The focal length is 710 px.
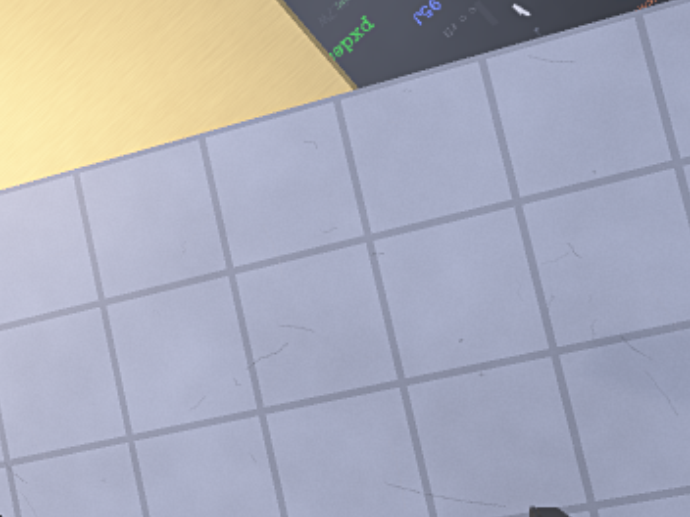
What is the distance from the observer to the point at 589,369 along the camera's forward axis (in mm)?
235

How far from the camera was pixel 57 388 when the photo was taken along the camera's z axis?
0.26m

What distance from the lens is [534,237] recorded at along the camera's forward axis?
0.786 ft

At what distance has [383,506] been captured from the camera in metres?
0.24
